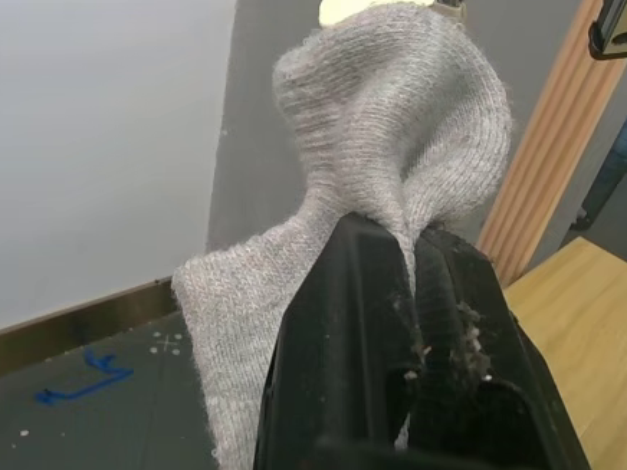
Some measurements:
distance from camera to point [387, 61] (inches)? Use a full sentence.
Relative to the camera, point [387, 61] sits at a depth of 3.8 in.
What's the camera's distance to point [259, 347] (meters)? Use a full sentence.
The estimated depth of point [259, 347] from the camera is 0.107 m.
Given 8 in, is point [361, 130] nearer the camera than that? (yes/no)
yes
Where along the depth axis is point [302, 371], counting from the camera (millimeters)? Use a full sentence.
The camera sees point [302, 371] at a depth of 64 mm.
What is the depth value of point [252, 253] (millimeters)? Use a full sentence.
In camera coordinates, point [252, 253] has a depth of 113 mm.
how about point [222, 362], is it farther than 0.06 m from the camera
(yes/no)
yes
